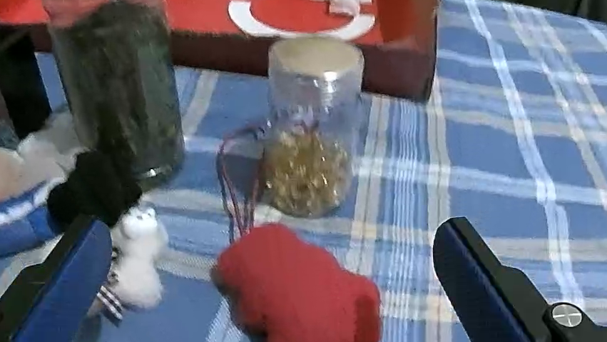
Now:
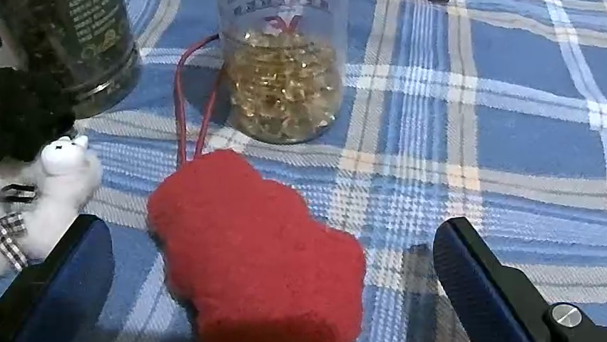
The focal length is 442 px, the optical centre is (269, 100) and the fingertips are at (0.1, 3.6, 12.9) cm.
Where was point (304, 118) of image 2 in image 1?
[324, 199]
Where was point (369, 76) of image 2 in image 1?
[369, 165]
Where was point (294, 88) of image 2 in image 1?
[319, 177]
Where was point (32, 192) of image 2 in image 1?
[116, 252]
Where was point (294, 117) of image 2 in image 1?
[317, 198]
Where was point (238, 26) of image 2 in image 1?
[275, 128]
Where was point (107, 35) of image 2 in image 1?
[169, 128]
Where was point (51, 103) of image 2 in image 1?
[128, 182]
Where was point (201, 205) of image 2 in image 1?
[259, 258]
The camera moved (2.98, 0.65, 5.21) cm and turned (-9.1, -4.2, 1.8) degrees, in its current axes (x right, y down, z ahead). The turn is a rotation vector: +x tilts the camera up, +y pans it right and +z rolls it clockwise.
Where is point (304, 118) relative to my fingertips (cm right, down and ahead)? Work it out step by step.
Same point in image 1: (324, 199)
Lens distortion: small
Without the rotation = (324, 199) rotated by (9.1, 4.2, -1.8) degrees = (358, 126)
Disparity in x = 358 - 304 = 54 px
Pixels from centre = 358 - 269 = 89 px
Depth = (focal length * move right - pixels from centre * move ahead) / disparity = (442 * 2.98 - 89 * 5.21) / 54 = (1317.16 - 463.69) / 54 = 853.47 / 54 = 15.8 cm
Right of the camera = (x - centre x) * depth / focal length = (304 - 269) * 15.8 / 442 = 1.3 cm
Down from the camera = (y - centre y) * depth / focal length = (118 - 100) * 15.8 / 442 = 0.6 cm
From the fingertips = (right, down, depth) - fingertips = (1.3, 0.6, 15.8) - (0.1, 3.6, 12.9) = (1.2, -3.0, 2.9) cm
Between the fingers? no
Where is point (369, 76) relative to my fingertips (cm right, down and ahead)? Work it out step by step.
Same point in image 1: (369, 165)
Lens distortion: small
Without the rotation = (369, 165) rotated by (9.1, 4.2, -1.8) degrees = (403, 91)
Disparity in x = 403 - 369 = 34 px
Pixels from centre = 403 - 269 = 134 px
Depth = (focal length * move right - pixels from centre * move ahead) / disparity = (442 * 2.98 - 134 * 5.21) / 34 = (1317.16 - 698.14) / 34 = 619.02 / 34 = 18.2 cm
Right of the camera = (x - centre x) * depth / focal length = (369 - 269) * 18.2 / 442 = 4.1 cm
Down from the camera = (y - centre y) * depth / focal length = (76 - 100) * 18.2 / 442 = -1.0 cm
From the fingertips = (right, down, depth) - fingertips = (4.1, -1.0, 18.2) - (0.1, 3.6, 12.9) = (4.0, -4.6, 5.3) cm
Between the fingers? no
